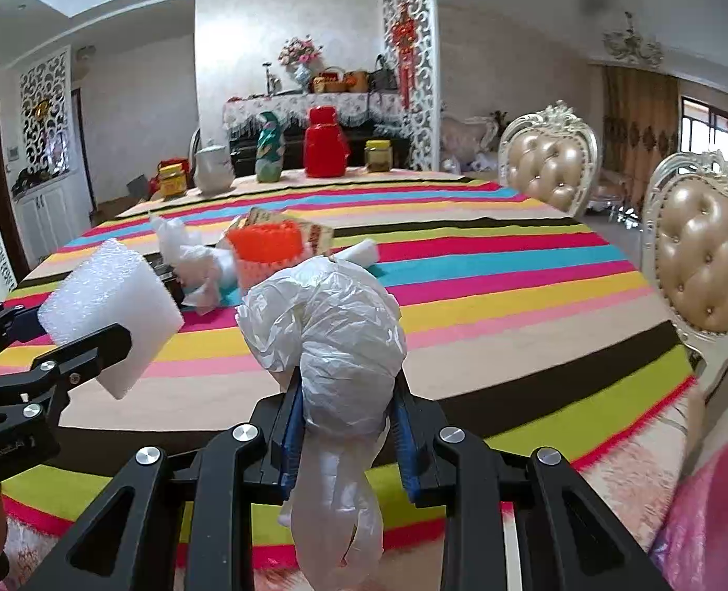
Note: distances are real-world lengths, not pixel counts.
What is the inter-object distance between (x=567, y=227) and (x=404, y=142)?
2415 mm

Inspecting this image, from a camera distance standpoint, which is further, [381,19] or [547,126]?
[381,19]

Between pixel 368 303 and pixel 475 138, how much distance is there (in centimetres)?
365.4

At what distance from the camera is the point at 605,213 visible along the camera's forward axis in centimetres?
348.1

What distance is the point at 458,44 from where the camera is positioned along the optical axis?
8.963 ft

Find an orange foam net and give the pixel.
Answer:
[266,252]

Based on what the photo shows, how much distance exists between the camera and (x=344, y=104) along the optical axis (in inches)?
95.69

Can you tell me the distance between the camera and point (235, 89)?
2263 mm

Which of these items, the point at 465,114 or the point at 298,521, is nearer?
the point at 298,521

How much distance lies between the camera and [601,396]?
20.4cm

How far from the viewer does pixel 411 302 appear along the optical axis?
335 millimetres

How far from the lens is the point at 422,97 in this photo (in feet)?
7.465

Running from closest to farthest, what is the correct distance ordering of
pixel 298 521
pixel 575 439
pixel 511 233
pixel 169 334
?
pixel 298 521, pixel 169 334, pixel 575 439, pixel 511 233

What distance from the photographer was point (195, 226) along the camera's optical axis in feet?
1.958

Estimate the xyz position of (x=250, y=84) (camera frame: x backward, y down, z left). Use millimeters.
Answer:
(-2285, -1874, 988)

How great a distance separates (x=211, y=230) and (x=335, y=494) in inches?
22.89

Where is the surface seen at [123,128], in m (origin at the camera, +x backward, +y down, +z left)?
(-2.691, -2.029, 2.878)

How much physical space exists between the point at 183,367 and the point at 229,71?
3001mm

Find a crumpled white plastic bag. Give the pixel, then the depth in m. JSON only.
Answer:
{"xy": [334, 326], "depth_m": 0.097}
